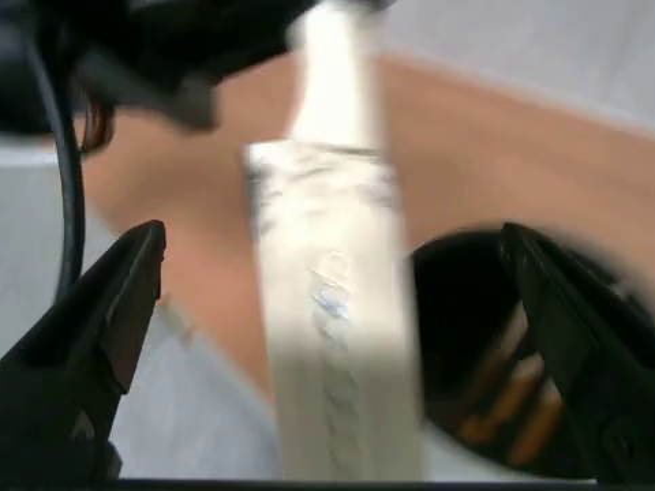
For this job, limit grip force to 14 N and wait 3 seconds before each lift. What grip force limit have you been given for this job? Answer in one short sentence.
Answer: The grip force limit is 14 N.
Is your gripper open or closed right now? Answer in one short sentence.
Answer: My gripper is open.
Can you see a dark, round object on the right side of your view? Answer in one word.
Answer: Yes
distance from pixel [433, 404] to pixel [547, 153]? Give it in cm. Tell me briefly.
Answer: Best guess: 52.2 centimetres.
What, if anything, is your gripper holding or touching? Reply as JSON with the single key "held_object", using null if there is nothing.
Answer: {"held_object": null}
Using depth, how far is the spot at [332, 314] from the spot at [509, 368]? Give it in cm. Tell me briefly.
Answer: That's roughly 14.1 centimetres.
